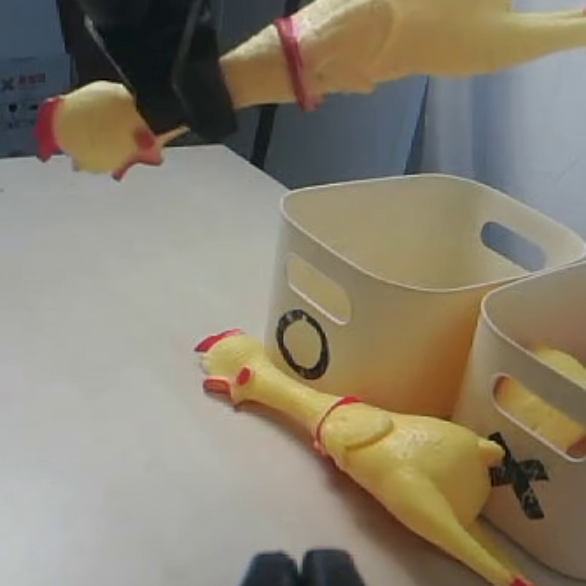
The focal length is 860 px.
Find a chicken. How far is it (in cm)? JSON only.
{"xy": [425, 467], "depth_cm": 54.5}
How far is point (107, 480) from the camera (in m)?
0.588
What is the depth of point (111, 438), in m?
0.627
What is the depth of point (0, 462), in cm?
58.5
